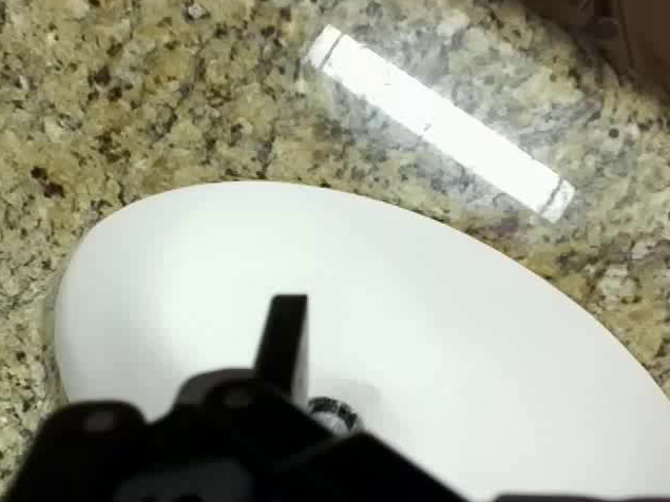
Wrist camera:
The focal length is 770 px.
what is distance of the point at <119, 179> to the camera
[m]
0.408 m, roughly.
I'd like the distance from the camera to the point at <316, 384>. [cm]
Roughly 44.0 cm from the viewpoint.
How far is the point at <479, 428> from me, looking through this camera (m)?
It's about 0.421 m away.
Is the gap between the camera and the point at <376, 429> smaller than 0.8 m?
Yep
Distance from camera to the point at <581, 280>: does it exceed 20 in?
Nope
